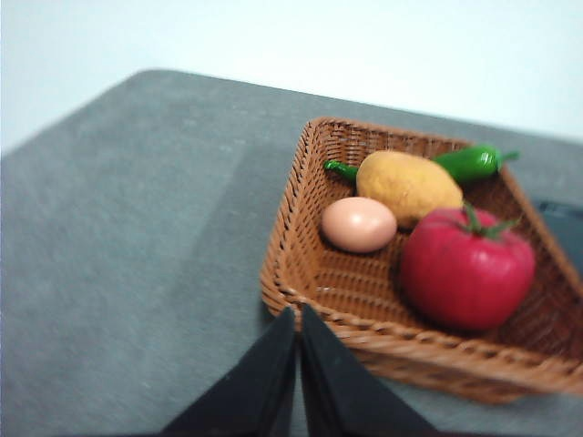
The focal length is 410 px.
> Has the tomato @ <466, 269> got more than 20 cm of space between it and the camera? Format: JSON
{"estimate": true}
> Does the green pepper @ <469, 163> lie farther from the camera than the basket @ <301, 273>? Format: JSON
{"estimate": true}
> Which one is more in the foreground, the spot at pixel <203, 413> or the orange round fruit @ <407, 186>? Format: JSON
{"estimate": "spot at pixel <203, 413>"}
